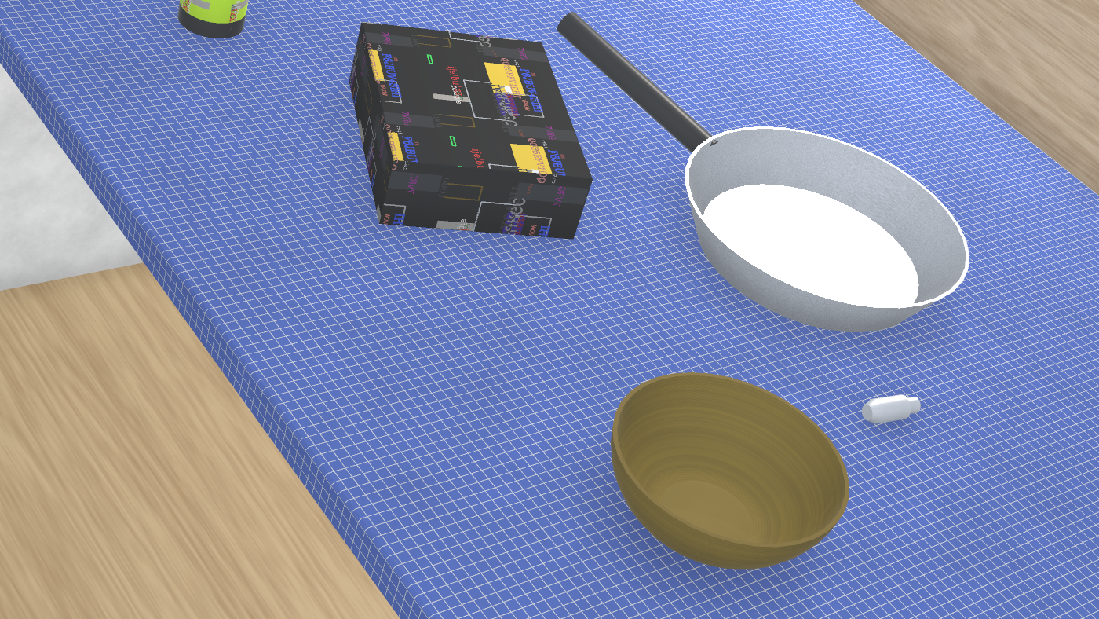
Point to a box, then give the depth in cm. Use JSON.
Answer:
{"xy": [466, 133], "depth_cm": 135.5}

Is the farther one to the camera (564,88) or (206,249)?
(564,88)

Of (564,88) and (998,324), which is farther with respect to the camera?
(564,88)

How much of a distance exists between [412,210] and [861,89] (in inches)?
22.13

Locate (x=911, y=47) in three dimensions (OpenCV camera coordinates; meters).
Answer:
(0.368, -0.266, 1.801)

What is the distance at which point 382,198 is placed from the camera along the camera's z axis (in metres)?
1.330

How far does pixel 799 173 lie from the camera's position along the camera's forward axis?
1521 mm

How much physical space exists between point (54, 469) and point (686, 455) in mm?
961

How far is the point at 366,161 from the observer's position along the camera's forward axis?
4.576 ft

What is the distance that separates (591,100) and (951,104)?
0.393 m

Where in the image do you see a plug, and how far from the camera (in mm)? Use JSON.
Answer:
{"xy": [890, 408], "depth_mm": 1291}

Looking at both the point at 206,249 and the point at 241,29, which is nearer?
the point at 206,249

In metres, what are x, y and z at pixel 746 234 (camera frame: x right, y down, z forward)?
(0.161, -0.061, 1.446)

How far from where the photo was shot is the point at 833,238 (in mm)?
1474

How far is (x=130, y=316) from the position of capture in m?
2.145

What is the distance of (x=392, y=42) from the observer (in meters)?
1.433

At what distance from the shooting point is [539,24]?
5.387 ft

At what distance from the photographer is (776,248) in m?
1.441

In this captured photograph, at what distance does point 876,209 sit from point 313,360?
55.3 centimetres
